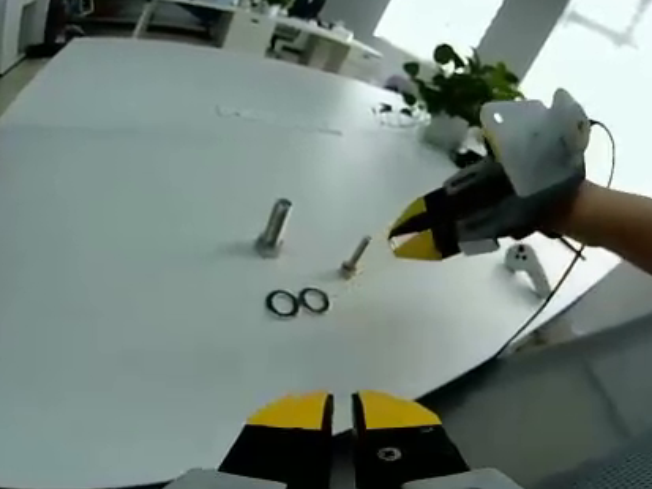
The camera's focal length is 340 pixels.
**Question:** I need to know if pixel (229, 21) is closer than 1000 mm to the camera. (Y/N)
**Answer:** N

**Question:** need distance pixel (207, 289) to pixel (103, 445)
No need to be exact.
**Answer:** roughly 181 mm

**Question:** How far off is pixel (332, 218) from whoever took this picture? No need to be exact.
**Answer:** roughly 477 mm

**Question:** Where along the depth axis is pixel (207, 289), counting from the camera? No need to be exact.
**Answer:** roughly 312 mm

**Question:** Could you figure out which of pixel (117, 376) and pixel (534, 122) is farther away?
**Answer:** pixel (117, 376)

